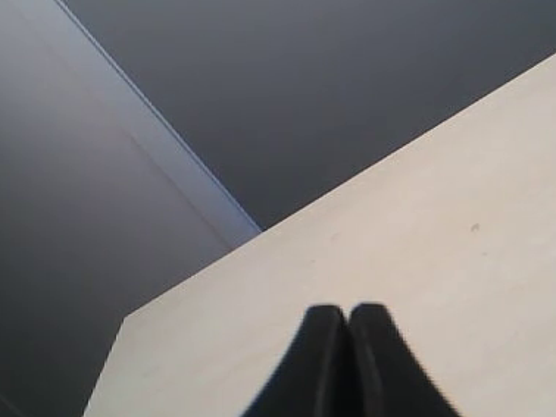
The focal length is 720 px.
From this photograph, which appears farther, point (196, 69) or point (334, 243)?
point (196, 69)

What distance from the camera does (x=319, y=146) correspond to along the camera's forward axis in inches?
40.64

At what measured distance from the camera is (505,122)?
24.70 inches

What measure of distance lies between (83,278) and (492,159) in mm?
790

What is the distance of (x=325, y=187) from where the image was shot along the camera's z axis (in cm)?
107.2

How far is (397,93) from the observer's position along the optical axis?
0.988 metres

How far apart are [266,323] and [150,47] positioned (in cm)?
49.0

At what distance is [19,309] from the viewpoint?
4.122 ft

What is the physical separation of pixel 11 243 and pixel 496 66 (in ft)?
2.572

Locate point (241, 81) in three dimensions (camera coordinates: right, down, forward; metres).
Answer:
(-0.049, -0.173, 0.984)

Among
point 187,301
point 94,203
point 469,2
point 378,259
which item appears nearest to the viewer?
point 378,259

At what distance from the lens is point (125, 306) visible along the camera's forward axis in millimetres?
1207

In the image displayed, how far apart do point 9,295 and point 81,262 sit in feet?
0.514

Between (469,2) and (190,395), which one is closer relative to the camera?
(190,395)

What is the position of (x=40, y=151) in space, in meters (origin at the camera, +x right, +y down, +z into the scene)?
(-0.337, -0.082, 1.068)

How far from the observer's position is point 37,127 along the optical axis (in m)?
1.047

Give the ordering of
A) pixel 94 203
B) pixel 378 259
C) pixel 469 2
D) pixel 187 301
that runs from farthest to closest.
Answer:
pixel 94 203
pixel 469 2
pixel 187 301
pixel 378 259

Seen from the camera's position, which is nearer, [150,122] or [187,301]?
[187,301]

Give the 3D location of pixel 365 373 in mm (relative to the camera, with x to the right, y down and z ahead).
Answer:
(11, 21, 94)

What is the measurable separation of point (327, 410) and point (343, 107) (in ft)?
3.057

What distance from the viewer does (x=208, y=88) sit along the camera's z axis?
3.248ft

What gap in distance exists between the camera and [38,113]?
3.392 ft

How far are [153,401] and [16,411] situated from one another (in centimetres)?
84.4
